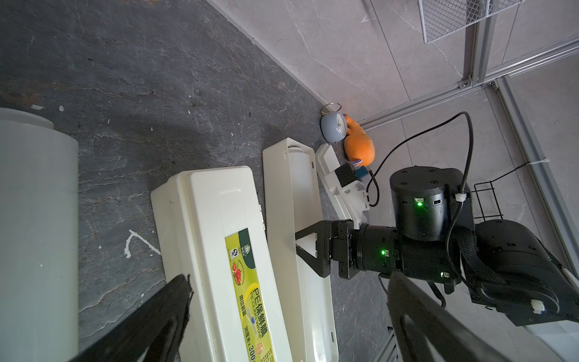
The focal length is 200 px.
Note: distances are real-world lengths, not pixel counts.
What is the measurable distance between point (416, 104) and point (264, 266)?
82.2 centimetres

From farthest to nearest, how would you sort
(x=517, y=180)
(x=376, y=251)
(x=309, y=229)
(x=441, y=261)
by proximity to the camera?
1. (x=517, y=180)
2. (x=309, y=229)
3. (x=376, y=251)
4. (x=441, y=261)

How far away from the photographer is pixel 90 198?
0.19 m

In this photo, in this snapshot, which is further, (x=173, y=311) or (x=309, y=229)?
(x=309, y=229)

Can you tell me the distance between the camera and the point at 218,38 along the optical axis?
36.3 centimetres

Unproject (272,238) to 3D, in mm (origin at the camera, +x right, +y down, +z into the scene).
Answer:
(-28, 102, 340)

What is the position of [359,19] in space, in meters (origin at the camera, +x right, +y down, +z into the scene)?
(0.160, -0.324, 0.455)

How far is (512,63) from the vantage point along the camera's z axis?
61.2 cm

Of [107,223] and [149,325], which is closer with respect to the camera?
[149,325]

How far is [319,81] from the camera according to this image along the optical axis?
2.055 ft

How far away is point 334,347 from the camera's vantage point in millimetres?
326

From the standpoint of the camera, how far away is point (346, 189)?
0.32 m

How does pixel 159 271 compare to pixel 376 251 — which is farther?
pixel 376 251

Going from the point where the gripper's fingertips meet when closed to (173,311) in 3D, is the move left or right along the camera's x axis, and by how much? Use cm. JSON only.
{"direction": "left", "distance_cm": 4.7}

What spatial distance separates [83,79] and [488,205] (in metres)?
0.94

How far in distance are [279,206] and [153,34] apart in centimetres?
28.8

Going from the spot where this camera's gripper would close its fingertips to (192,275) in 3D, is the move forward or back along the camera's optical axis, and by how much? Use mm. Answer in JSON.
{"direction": "forward", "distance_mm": 78}

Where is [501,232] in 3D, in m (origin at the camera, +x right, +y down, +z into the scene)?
(0.210, 0.055, 0.200)

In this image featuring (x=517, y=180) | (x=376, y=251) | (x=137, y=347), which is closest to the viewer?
(x=137, y=347)

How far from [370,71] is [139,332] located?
0.70 metres

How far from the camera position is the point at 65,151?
14.5cm

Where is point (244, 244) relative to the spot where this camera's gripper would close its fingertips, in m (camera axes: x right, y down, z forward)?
(-0.045, 0.017, 0.108)

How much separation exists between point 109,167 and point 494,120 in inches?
37.84

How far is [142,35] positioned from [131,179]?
17.8 cm

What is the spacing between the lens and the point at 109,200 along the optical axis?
19.8 cm

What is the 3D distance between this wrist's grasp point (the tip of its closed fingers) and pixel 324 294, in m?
0.29

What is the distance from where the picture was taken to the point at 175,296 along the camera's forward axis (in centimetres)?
8.4
